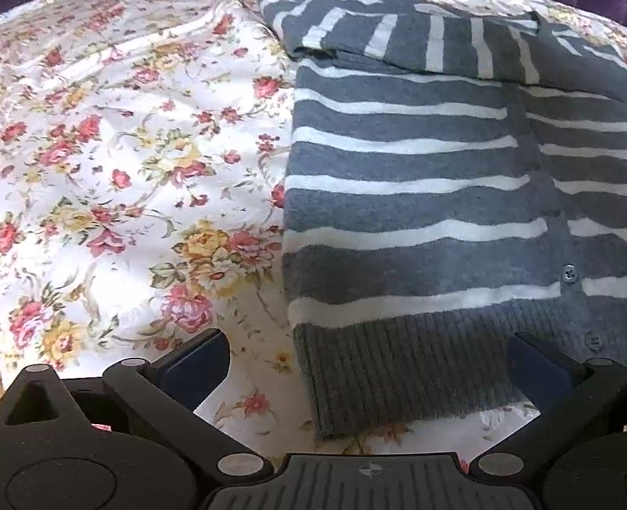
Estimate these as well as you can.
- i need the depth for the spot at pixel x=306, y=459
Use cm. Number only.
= 6.5
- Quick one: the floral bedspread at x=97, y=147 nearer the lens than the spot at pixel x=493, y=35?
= yes
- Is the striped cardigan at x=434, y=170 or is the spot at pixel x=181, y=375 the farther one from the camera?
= striped cardigan at x=434, y=170
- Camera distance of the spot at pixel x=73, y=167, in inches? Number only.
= 10.7
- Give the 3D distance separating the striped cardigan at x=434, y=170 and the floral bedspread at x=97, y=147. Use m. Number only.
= 0.230
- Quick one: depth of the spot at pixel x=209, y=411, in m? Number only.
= 0.166
